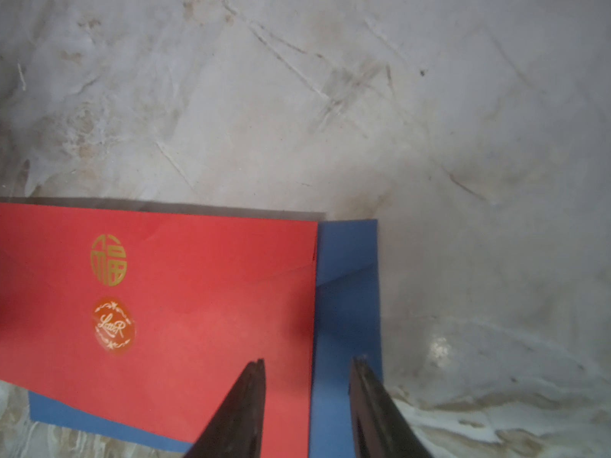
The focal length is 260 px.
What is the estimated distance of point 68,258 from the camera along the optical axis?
141mm

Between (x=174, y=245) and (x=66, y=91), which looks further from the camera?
(x=66, y=91)

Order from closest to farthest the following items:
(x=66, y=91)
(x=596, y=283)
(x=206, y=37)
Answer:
1. (x=596, y=283)
2. (x=206, y=37)
3. (x=66, y=91)

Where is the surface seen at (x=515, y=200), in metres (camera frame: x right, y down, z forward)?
(0.079, -0.010, 0.096)

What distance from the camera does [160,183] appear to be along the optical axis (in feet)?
0.437

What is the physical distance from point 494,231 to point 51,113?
23.5cm

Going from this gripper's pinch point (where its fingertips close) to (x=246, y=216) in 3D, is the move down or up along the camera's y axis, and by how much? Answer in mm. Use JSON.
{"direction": "up", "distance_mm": 56}

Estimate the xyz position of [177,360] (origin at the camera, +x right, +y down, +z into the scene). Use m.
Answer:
(-0.064, 0.061, 0.129)

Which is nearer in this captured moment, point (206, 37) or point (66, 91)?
point (206, 37)

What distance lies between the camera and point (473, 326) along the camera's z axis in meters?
0.101

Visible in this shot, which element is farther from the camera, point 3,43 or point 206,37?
point 3,43

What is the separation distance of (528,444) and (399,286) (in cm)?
7.3

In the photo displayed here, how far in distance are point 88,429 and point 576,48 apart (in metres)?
0.287

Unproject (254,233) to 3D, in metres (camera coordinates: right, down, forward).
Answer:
(-0.023, 0.002, 0.116)

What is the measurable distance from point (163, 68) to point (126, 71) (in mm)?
23

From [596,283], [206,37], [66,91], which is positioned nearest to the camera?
[596,283]

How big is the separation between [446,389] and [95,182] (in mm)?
199

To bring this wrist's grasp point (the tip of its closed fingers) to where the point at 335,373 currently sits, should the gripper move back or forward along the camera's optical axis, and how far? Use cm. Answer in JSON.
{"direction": "forward", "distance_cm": 1.8}

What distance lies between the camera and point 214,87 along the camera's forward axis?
0.123 metres

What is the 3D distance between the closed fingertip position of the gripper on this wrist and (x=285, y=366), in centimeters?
2.5

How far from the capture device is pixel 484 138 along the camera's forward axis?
0.097 meters

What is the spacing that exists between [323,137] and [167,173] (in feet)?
0.269

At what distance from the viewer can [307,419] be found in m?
0.116

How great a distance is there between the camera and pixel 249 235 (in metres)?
0.117

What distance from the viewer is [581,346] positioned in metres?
0.093

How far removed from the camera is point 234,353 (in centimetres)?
12.2

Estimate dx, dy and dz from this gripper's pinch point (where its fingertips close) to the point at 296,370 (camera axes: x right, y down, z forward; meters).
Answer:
(-0.005, 0.009, 0.020)
